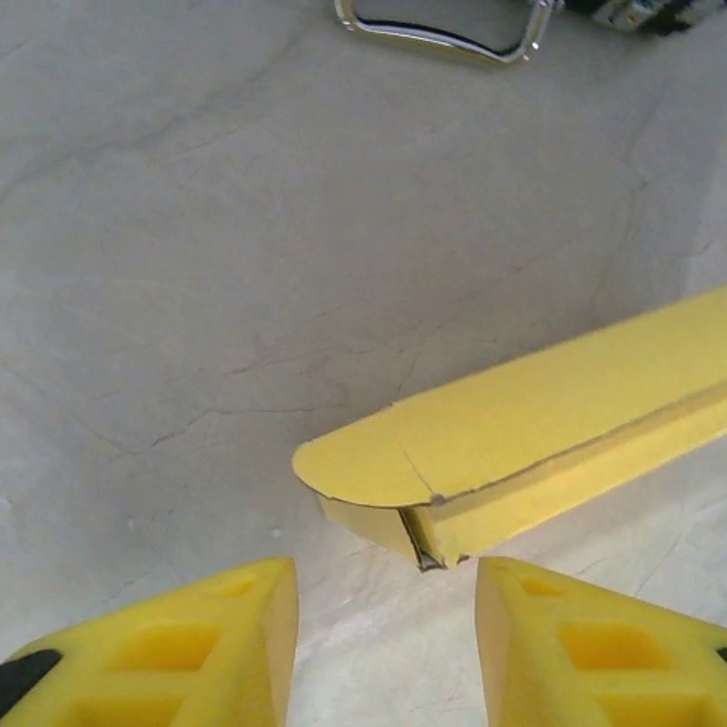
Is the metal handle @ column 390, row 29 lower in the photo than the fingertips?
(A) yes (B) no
B
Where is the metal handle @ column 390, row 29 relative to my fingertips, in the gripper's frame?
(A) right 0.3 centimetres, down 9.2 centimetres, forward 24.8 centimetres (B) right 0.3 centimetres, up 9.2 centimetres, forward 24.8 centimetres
B
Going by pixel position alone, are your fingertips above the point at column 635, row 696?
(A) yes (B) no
A
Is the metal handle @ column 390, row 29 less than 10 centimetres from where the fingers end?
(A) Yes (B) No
B
